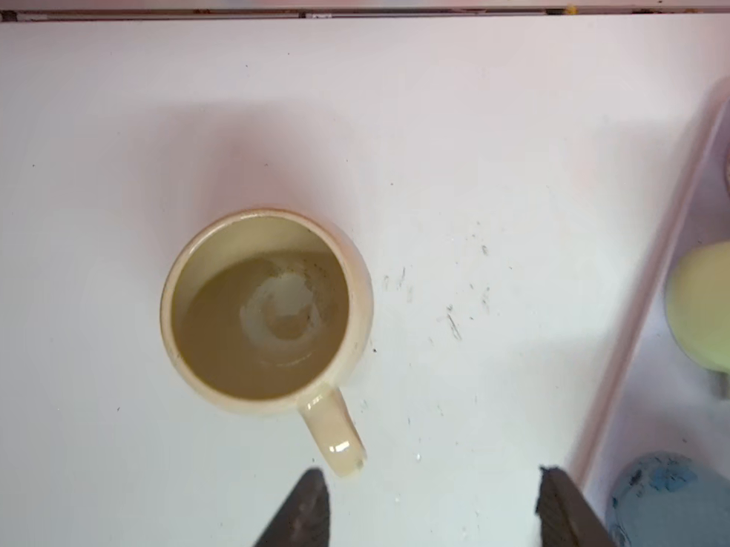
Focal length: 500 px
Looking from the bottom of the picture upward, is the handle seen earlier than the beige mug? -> yes
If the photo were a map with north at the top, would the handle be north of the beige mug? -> no
